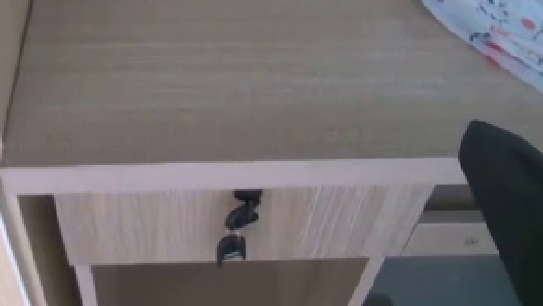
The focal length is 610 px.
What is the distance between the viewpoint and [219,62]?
497mm

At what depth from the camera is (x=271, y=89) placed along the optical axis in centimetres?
48.2

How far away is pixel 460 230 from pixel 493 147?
45.2 centimetres

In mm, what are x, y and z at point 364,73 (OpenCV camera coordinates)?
(72, -63, 510)

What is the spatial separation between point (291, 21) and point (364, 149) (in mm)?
156

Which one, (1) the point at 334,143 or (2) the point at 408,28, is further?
(2) the point at 408,28

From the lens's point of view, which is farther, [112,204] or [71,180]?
[112,204]

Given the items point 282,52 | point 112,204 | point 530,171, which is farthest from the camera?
point 282,52

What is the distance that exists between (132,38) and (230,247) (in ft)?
0.64

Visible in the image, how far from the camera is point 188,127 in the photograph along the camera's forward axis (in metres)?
0.44

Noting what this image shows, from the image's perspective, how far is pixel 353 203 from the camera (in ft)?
1.65

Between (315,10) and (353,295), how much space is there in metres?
0.29

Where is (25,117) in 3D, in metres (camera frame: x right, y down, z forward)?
(-0.183, -0.026, 0.429)

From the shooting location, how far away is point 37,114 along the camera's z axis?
0.43 m

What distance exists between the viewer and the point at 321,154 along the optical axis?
1.449 feet

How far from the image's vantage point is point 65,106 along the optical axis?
0.44 m

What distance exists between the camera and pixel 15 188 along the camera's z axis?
1.360 feet

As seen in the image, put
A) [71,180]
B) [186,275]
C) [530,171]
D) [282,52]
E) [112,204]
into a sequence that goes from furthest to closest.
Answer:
[186,275]
[282,52]
[112,204]
[71,180]
[530,171]

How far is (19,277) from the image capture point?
50.4 cm

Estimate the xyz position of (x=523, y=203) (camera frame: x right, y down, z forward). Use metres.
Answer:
(0.045, 0.009, 0.118)

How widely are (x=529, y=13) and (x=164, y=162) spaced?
0.29 m

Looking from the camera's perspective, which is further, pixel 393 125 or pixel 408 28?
pixel 408 28

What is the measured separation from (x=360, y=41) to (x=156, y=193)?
0.22 metres
